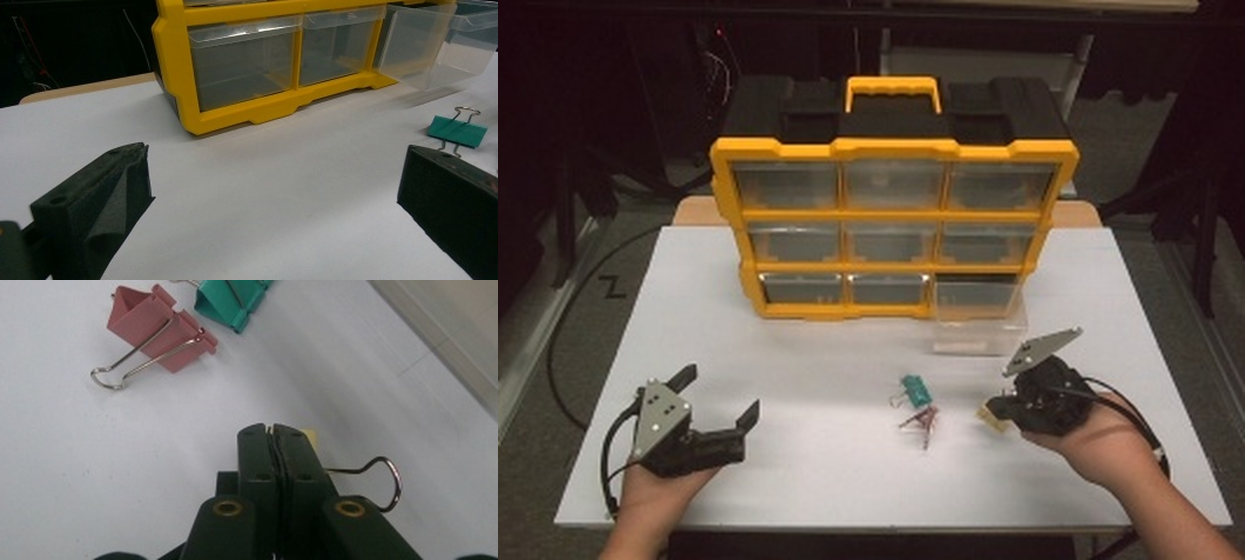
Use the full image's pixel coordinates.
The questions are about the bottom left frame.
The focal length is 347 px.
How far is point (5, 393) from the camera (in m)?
0.171
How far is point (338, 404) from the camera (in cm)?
16.8
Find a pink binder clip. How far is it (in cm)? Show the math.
Location: (161, 330)
Endpoints: (110, 330), (197, 356)
Apparent size = sqrt((197 - 110)^2 + (356 - 330)^2) = 91 px
Actual size ≈ 4.0 cm
Depth = focal length * actual size / apparent size = 347 * 4.0 / 91 = 15.3 cm
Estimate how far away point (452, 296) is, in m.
0.180
